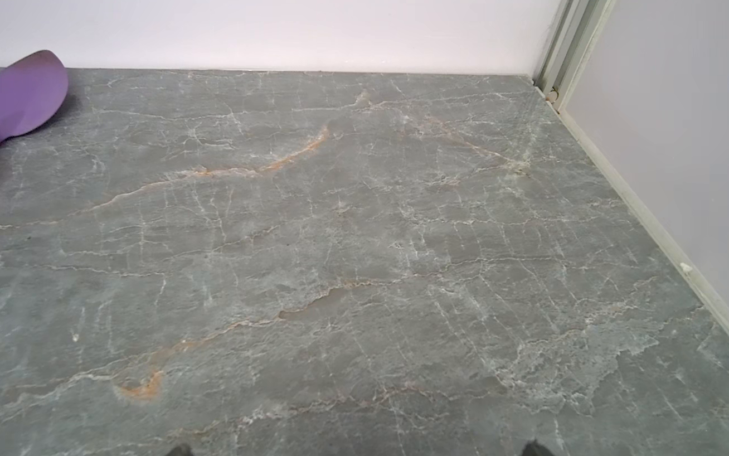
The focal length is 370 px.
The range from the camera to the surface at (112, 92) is 32.9 cm.
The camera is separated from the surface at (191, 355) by 17.2 cm.
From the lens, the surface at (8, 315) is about 17.9 cm away.
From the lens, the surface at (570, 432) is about 16.2 cm away.
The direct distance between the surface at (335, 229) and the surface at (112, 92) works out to 24.8 cm.
